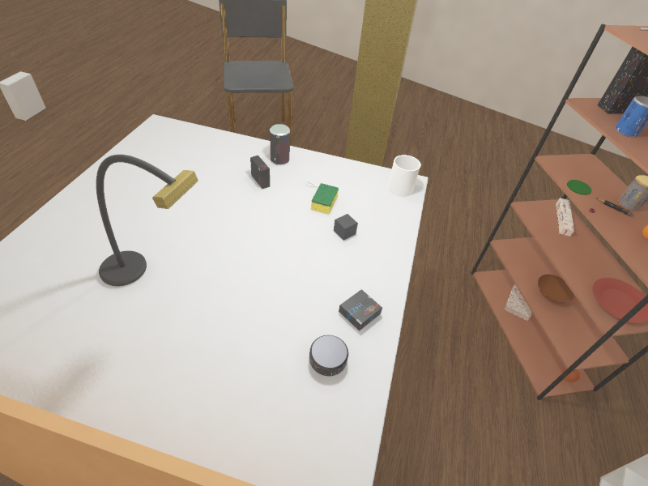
I want to know how far the cube @ (345, 227) is from the camera. Give it in feet.

3.7

Distance of the can @ (279, 144) from the lens (feet)?

4.4

What distance separates the cube @ (345, 227) from the box @ (260, 172) (feet)?

1.1

Are the camera and the box @ (260, 172) separated by more than 1.8ft? Write 1 for yes and 0 for no.

1

Is it the spot at pixel (274, 146) or the spot at pixel (483, 313) that's closer to the camera?

spot at pixel (274, 146)

Which is the more faraway one, the spot at pixel (547, 363) or the spot at pixel (135, 199)?

spot at pixel (547, 363)

How far is the spot at pixel (288, 112) away from the can @ (279, 144) (feet)?

4.9

